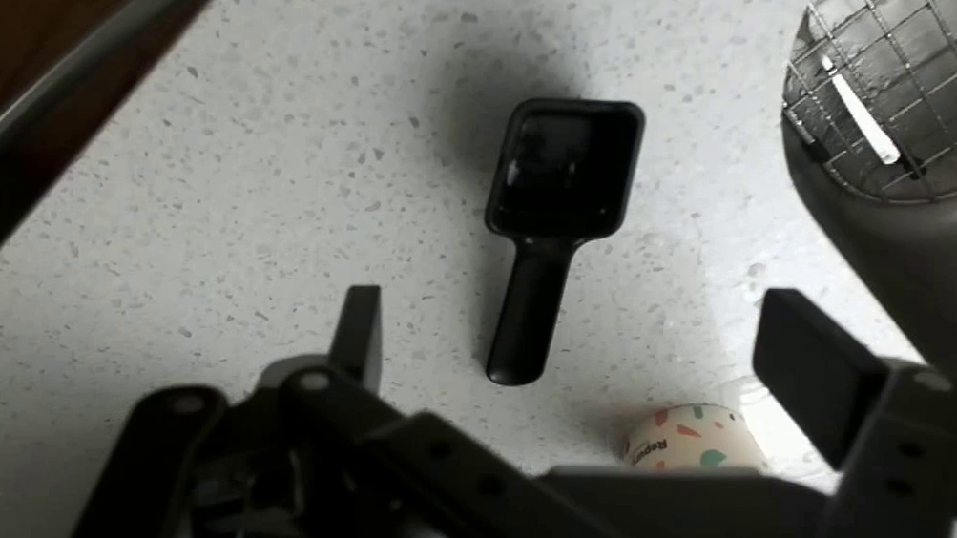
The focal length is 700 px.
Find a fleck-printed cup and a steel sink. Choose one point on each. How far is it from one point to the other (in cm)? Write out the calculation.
Fleck-printed cup: at (693, 439), depth ~ 30.1 cm
Steel sink: at (955, 277), depth ~ 48.2 cm
Gap across the image ~ 25.3 cm
Depth gap = 48.2 - 30.1 = 18.1 cm
Straight-line distance = sqrt(gap across the image**2 + depth gap**2) = sqrt(25.3**2 + 18.1**2) = 31.1 cm
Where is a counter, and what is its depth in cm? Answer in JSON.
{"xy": [278, 200], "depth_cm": 24.5}
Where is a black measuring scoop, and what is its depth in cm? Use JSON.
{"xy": [545, 241], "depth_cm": 23.3}
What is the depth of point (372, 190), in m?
0.24
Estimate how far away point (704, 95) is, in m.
0.22
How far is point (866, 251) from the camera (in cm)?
47.6
